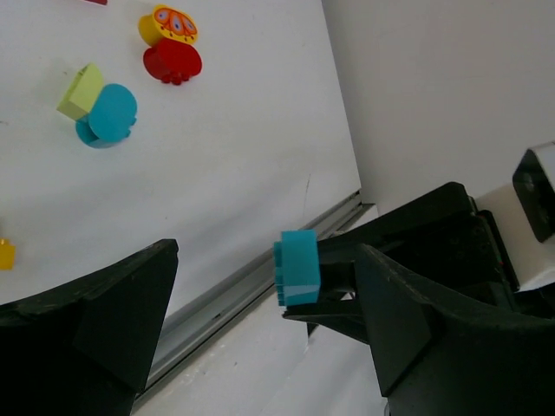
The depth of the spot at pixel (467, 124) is 0.698 meters.
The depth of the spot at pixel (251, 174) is 0.532 meters.
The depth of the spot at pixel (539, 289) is 0.225 meters.
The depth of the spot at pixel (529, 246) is 0.184 meters.
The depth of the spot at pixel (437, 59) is 0.694 meters.
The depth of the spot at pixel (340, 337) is 0.707 meters.
